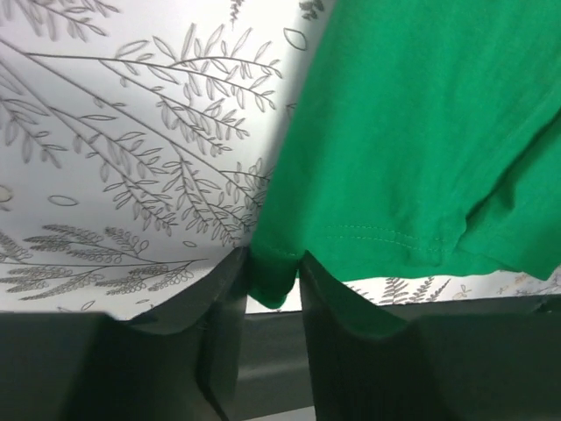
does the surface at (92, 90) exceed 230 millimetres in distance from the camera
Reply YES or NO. NO.
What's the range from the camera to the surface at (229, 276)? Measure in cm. 10.6 centimetres.
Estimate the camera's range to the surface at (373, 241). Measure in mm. 160 millimetres.
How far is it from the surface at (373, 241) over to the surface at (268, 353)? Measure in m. 0.101 metres.
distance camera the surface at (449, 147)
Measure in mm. 142 millimetres.
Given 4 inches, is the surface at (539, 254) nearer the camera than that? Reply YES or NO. NO.
